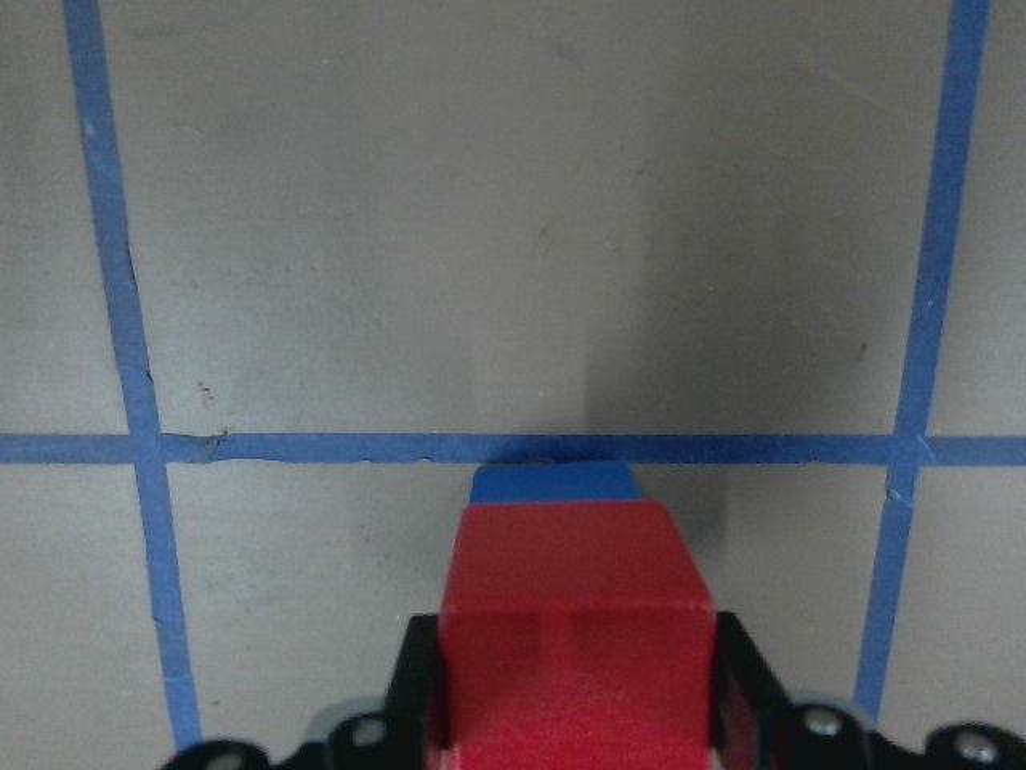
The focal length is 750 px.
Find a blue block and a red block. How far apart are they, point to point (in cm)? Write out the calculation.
Blue block: at (553, 482), depth ≈ 21.9 cm
Red block: at (577, 618), depth ≈ 13.2 cm
Gap in the image plane ≈ 1.3 cm
Depth gap = 21.9 - 13.2 = 8.7 cm
Straight-line distance = √(gap in the image plane² + depth gap²) = √(1.3² + 8.7²) = 8.8 cm
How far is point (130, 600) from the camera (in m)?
0.249
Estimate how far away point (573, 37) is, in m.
0.200
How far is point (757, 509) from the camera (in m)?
0.238
